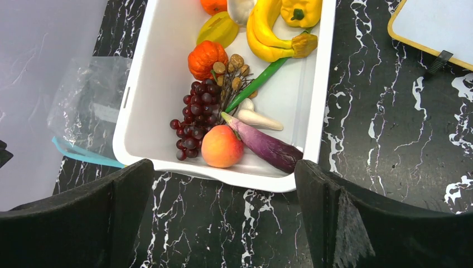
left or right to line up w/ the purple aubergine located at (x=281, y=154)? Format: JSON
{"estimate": "right"}
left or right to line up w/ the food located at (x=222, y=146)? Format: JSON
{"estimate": "left"}
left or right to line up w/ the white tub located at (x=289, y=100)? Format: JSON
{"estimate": "right"}
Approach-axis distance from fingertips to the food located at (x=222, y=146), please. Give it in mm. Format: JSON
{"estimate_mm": 153}
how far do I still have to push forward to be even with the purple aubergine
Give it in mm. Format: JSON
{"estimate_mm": 133}
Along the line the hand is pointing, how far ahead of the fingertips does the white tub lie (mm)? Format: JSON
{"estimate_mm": 241}
